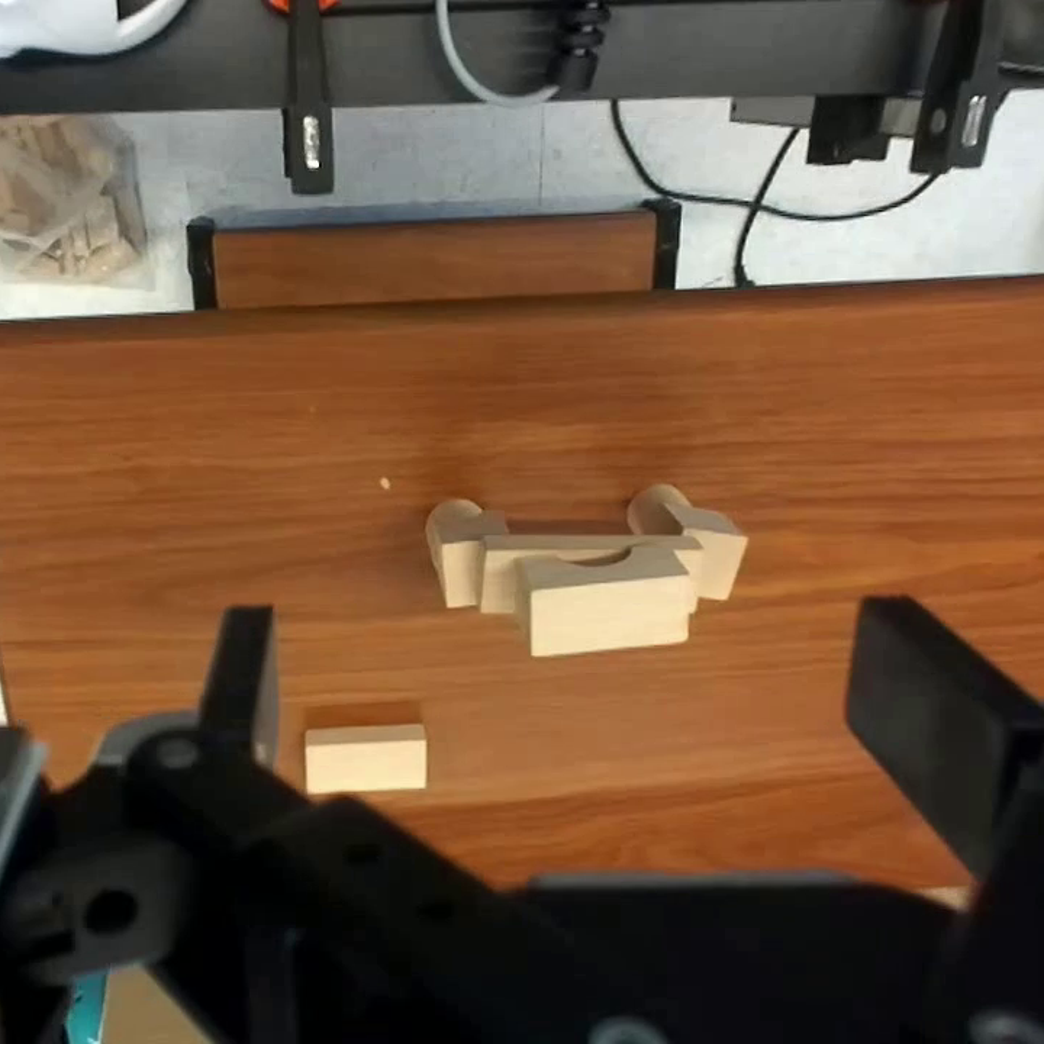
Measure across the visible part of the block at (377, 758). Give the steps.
True span ~ 6.3 cm
Edges: (305, 762), (425, 756)
Span in pixels = sqrt((425 - 305)**2 + (762 - 756)**2) = 120 px
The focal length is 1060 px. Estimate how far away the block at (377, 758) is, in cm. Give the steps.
Depth = focal length * true span / span in pixels = 1060 * 6.3 / 120 = 55.6 cm
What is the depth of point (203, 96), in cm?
45.0
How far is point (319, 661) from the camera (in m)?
0.555
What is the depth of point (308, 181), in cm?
43.2
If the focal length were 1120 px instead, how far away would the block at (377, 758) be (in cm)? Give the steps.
Depth = focal length * true span / span in pixels = 1120 * 6.3 / 120 = 58.8 cm
